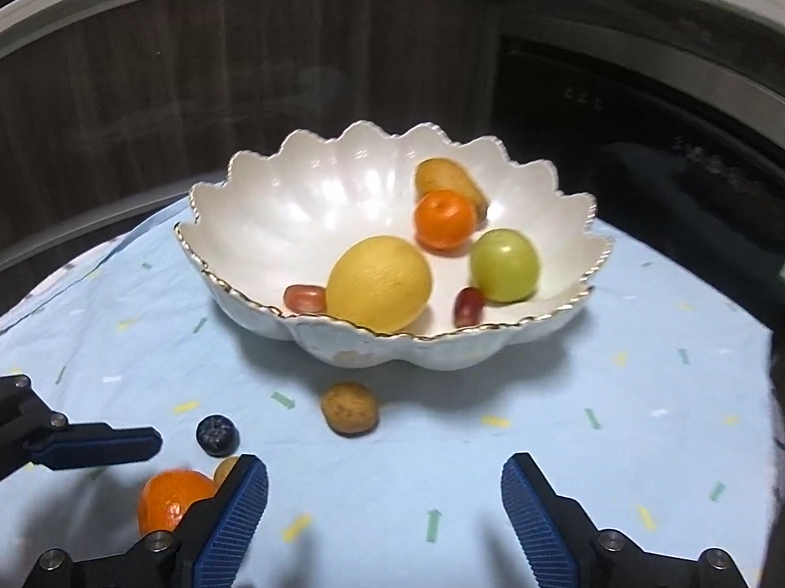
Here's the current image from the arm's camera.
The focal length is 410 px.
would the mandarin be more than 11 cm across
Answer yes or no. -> no
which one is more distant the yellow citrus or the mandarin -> the mandarin
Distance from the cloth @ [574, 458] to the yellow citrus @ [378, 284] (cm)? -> approximately 13.5 cm
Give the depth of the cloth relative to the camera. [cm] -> approximately 18.7 cm
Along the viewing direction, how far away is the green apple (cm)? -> approximately 23.5 cm
